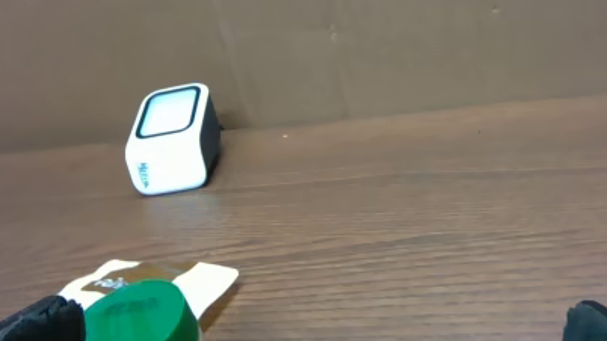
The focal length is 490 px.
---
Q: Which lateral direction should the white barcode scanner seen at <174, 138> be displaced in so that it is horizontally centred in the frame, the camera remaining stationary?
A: Right.
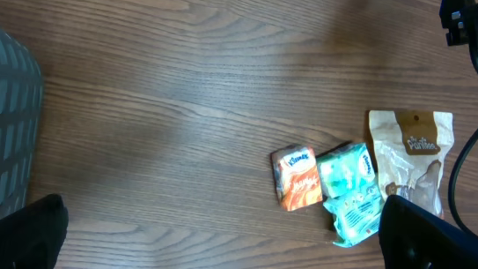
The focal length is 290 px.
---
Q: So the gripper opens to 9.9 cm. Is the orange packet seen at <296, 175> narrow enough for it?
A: Yes.
